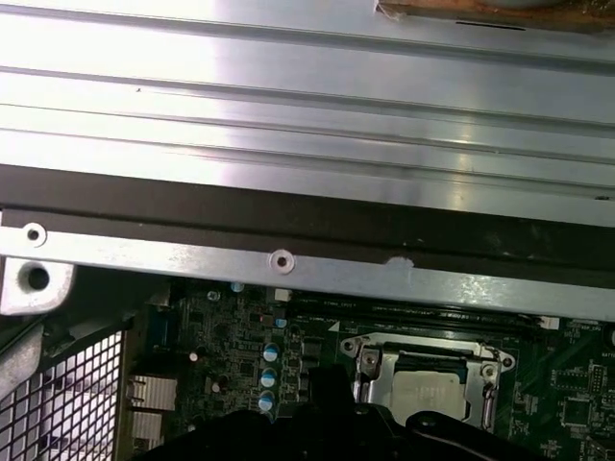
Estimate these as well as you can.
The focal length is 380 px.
- how far apart the spot at pixel (x=502, y=299) and the spot at pixel (x=581, y=424)
Give it in m. Round it.
- Approximately 0.22 m
- i need the depth for the spot at pixel (x=158, y=406)
Give it in m. Round it.
- Approximately 0.20 m
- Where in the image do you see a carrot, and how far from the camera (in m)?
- This photo doesn't show any carrot.
- how far away is the socket at (x=424, y=363) from the camera in this shot
Give it in m. Round it.
- Approximately 0.22 m
